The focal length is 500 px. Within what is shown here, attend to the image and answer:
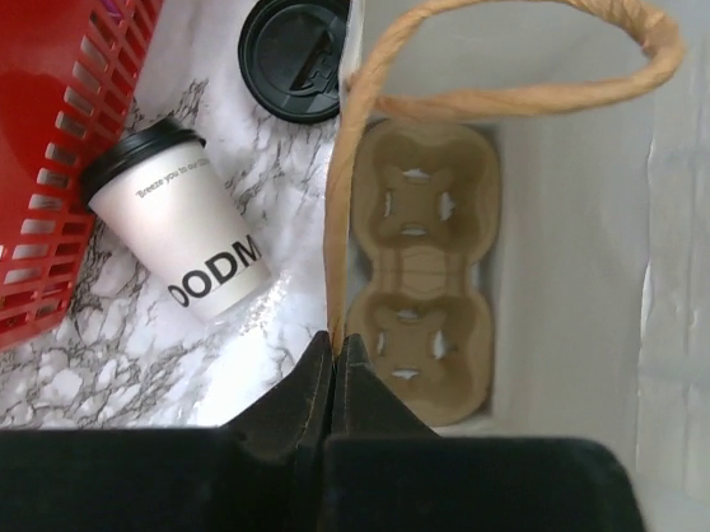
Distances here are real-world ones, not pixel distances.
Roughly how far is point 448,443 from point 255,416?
2.31 inches

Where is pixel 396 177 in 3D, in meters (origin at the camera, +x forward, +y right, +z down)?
(0.355, 0.029, -0.062)

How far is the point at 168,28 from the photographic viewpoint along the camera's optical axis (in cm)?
38.9

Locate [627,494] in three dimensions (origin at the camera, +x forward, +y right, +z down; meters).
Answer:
(0.032, 0.018, 0.015)

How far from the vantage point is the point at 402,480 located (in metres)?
0.032

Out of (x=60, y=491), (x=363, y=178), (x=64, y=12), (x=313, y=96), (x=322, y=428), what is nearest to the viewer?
(x=60, y=491)

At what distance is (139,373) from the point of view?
15.03 inches

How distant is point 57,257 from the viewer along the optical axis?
0.327m

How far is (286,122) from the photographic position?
392 mm

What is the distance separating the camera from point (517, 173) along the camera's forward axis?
12.82 inches

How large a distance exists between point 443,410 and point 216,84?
0.975 feet

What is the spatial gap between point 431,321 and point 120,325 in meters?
0.237

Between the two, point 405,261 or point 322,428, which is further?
point 405,261

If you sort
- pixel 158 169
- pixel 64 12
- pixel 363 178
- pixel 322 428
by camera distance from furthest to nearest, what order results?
pixel 363 178 → pixel 158 169 → pixel 64 12 → pixel 322 428

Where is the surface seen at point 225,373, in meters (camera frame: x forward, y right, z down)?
(0.385, -0.100, 0.084)

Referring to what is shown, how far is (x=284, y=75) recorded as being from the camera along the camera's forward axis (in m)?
0.373

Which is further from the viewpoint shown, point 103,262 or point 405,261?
point 103,262

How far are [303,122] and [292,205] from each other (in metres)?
0.063

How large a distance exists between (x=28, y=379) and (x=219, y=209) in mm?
209

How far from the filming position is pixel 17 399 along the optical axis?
0.376 metres

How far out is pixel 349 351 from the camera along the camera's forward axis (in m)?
0.125

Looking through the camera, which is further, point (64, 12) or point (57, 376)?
point (57, 376)

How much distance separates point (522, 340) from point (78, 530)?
1.031 ft
